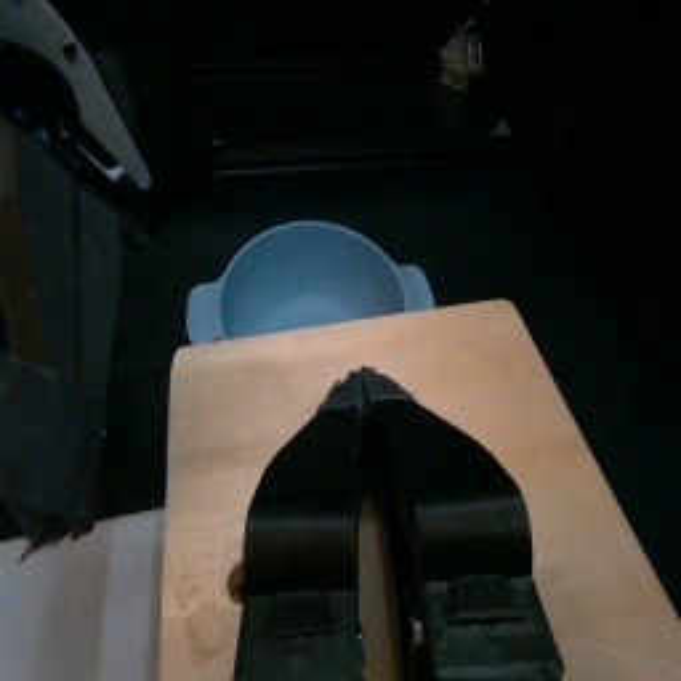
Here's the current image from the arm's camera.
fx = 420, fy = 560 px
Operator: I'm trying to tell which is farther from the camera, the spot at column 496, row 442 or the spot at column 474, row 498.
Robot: the spot at column 496, row 442
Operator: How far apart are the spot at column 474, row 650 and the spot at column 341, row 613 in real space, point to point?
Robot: 2.2 cm
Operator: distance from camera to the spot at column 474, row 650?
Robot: 6.5 cm
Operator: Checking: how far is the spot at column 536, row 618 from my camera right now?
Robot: 6.8 cm
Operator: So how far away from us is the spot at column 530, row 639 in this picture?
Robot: 6.6 cm
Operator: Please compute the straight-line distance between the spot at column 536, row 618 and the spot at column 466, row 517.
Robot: 1.6 cm
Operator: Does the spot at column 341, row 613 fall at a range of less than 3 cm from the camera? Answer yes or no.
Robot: no
